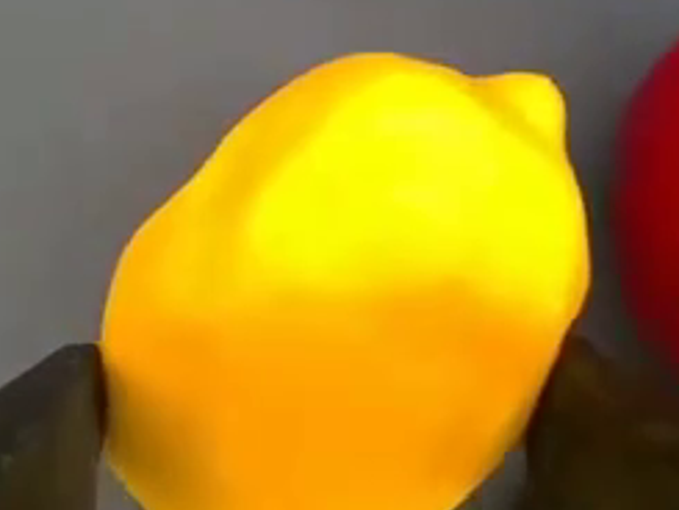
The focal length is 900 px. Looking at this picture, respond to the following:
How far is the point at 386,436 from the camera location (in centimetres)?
9.9

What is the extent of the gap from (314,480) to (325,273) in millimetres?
25

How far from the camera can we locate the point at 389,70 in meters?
0.097

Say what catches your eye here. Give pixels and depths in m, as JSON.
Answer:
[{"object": "small glossy yellow toy lemon", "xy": [342, 309], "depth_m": 0.093}]

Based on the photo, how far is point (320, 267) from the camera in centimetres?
9.2

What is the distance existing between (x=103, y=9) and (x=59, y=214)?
3.1cm

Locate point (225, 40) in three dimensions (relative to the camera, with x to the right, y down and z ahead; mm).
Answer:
(-17, -32, 134)

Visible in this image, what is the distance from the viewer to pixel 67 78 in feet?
0.417

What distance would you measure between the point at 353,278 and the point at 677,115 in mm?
50

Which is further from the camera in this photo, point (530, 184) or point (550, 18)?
point (550, 18)

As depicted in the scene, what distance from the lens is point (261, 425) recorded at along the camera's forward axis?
0.098 metres

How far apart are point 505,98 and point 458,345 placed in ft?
0.092

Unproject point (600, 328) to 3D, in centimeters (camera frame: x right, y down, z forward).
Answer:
(4.1, 1.2, 15.1)

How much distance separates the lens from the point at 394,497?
0.103 meters

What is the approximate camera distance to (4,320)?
0.406 ft

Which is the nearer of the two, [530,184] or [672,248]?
[530,184]

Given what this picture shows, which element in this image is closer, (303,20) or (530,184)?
(530,184)

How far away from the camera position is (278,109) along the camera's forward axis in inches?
3.89
